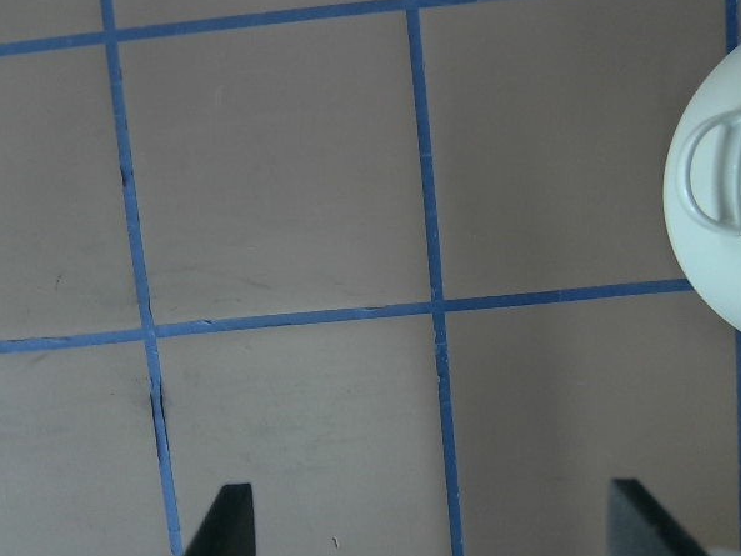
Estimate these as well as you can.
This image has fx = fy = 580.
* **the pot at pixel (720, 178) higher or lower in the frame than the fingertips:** Higher.
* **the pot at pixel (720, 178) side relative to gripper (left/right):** Right.
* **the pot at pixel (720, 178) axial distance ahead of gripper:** 19 centimetres.
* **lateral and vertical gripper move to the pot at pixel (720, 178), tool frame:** 19 centimetres right, 10 centimetres up.
